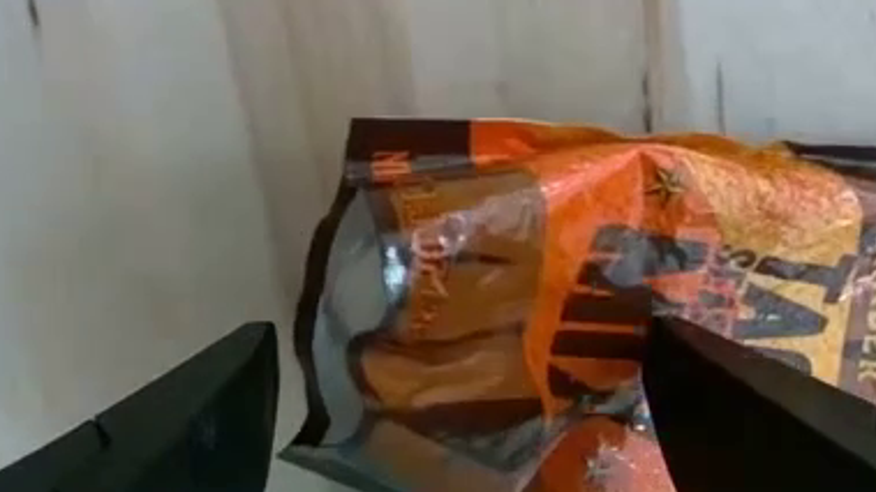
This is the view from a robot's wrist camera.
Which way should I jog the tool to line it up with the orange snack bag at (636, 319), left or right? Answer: right
